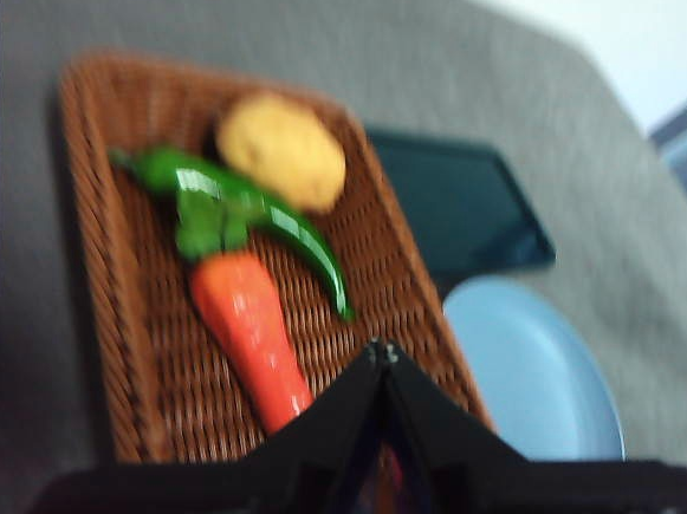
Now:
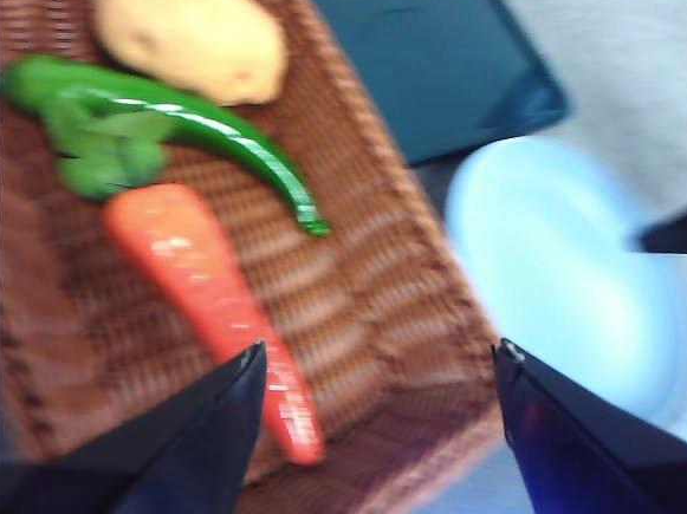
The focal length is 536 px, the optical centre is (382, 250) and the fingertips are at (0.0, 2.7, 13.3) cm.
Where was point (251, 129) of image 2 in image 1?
[312, 229]
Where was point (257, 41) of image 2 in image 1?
[330, 166]
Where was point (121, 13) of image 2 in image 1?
[240, 132]
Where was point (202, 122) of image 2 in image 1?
[279, 215]
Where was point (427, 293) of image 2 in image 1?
[437, 375]
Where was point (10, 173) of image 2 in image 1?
[127, 232]
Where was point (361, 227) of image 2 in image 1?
[386, 316]
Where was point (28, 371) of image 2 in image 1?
[137, 376]
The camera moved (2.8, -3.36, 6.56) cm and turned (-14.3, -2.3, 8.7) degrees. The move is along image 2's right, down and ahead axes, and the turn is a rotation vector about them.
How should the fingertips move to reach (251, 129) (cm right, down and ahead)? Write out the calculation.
Match in image 1: (312, 229)
Lens distortion: small
With the camera's turn undone = (312, 229) rotated by (14.3, 2.3, -8.7) degrees = (319, 102)
Shift in x = 319 - 251 = 68 px
Pixels from centre = 319 - 382 = -63 px
Depth = (focal length * move right - pixels from centre * move ahead) / shift = (536 * 2.8 - (-63) * 6.56) / 68 = (1500.8 - (-413.28)) / 68 = 1914.08 / 68 = 28.1 cm
Right of the camera = (x - centre x) * depth / focal length = (251 - 382) * 28.1 / 536 = -6.9 cm
Down from the camera = (y - centre y) * depth / focal length = (129 - 250) * 28.1 / 536 = -6.3 cm
Offset = (right, down, depth) - fingertips = (-6.9, -6.3, 28.1) - (0.0, 2.7, 13.3) = (-6.9, -9.0, 14.8) cm
Between the fingers? no
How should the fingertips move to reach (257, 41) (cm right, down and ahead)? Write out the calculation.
Match in image 1: (330, 166)
Lens distortion: small
With the camera's turn undone = (330, 166) rotated by (14.3, 2.3, -8.7) degrees = (325, 29)
Shift in x = 325 - 257 = 68 px
Pixels from centre = 325 - 382 = -57 px
Depth = (focal length * move right - pixels from centre * move ahead) / shift = (536 * 2.8 - (-57) * 6.56) / 68 = (1500.8 - (-373.92)) / 68 = 1874.72 / 68 = 27.6 cm
Right of the camera = (x - centre x) * depth / focal length = (257 - 382) * 27.6 / 536 = -6.4 cm
Down from the camera = (y - centre y) * depth / focal length = (41 - 250) * 27.6 / 536 = -10.8 cm
Offset = (right, down, depth) - fingertips = (-6.4, -10.8, 27.6) - (0.0, 2.7, 13.3) = (-6.4, -13.5, 14.3) cm
Between the fingers? no
